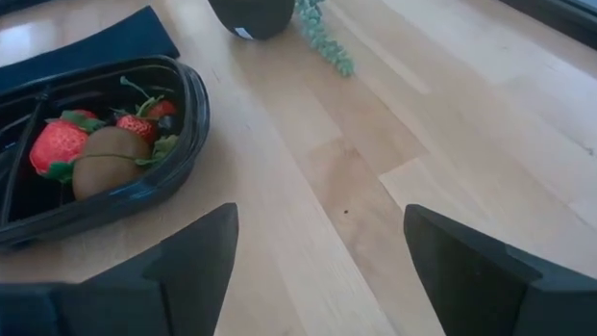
is the brown kiwi at (110, 160) more distant from the lens than pixel (124, 38)
True or false?

False

Using depth, how far is pixel (508, 329) from the brown kiwi at (110, 160) (inches)? Number only.

9

Give me the depth of the tupperware at (106, 203). Answer in inches. Number only.

8

In terms of distance to the camera, which is greater: pixel (508, 329) or pixel (276, 307)?

pixel (276, 307)

how far the tupperware at (106, 203) from pixel (213, 208)
Answer in inches. Number only.

3

How far does the camera sit from pixel (294, 153) (inches)? Number only.

10

